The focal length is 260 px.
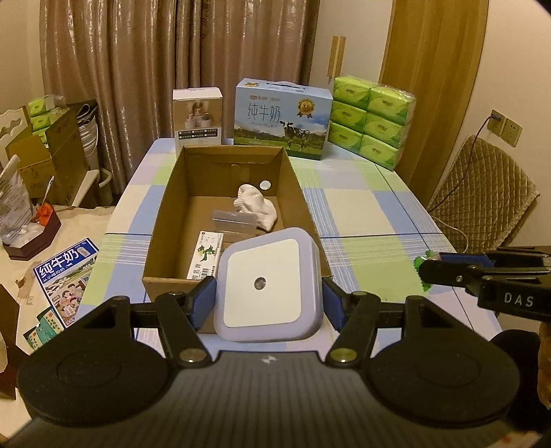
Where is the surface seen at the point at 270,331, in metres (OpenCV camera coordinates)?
(0.001, 0.054, 0.116)

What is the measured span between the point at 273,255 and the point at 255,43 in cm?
151.4

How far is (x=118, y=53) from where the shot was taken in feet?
3.609

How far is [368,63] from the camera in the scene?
2.532 feet

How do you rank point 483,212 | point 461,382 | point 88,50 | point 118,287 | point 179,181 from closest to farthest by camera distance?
point 461,382
point 118,287
point 179,181
point 483,212
point 88,50

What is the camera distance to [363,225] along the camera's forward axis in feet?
1.827

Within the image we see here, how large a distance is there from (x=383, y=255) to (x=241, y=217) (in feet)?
0.976

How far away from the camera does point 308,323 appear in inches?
4.38

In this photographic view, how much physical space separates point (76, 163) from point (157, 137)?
59.9 centimetres

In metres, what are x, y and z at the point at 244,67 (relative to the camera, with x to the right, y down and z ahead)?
(-0.144, -0.897, 1.324)

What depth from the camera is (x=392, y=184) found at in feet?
2.348

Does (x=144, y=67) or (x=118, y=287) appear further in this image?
(x=144, y=67)

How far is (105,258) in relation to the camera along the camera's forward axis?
41.0 cm

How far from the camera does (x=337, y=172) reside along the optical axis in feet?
2.387

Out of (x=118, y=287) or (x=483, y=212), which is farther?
(x=483, y=212)

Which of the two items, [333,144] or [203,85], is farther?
[203,85]

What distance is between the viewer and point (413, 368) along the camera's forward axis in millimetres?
49

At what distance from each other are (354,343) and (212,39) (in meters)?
1.593

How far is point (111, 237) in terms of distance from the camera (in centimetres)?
45.0

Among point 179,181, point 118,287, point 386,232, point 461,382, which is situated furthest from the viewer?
point 386,232

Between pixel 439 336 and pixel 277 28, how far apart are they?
1668 millimetres

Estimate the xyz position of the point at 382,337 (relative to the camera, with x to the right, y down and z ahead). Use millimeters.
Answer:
(180, 187, 346)

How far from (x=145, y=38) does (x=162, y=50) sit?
145mm
